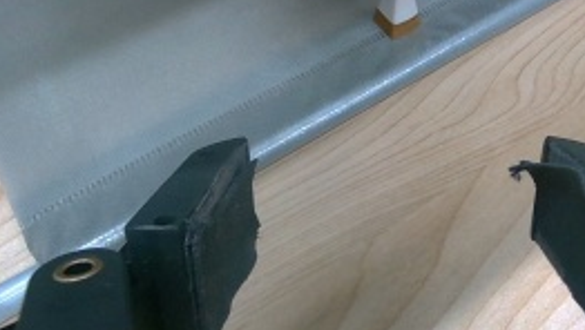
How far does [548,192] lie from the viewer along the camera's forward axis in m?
0.10

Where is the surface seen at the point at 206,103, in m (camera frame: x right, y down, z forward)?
(-0.034, -0.025, 0.205)

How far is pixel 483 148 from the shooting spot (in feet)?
0.61

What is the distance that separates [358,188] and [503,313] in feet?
0.23

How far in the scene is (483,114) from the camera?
0.19m

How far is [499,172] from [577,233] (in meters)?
0.10

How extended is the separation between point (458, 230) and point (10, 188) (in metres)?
0.17

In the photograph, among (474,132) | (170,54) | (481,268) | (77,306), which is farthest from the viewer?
(170,54)

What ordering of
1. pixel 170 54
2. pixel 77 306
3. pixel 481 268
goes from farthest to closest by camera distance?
1. pixel 170 54
2. pixel 481 268
3. pixel 77 306

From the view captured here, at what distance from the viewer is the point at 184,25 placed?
0.23m

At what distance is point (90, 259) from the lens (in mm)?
78

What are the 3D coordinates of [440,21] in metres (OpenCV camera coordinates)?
(0.067, -0.065, 0.213)

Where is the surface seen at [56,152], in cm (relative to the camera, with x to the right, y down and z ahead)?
(-9.0, -0.4, 20.2)

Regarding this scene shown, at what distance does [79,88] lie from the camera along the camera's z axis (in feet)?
0.71

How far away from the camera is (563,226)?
0.09m

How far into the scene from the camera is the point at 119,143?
0.20m

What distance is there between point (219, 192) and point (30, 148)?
0.14 meters

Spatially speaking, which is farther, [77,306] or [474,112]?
[474,112]

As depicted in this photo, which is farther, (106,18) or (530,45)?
(106,18)

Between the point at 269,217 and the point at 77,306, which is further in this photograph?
the point at 269,217

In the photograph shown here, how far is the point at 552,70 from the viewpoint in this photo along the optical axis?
199mm

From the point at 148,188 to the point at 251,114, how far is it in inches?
1.89

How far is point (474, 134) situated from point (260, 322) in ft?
0.36
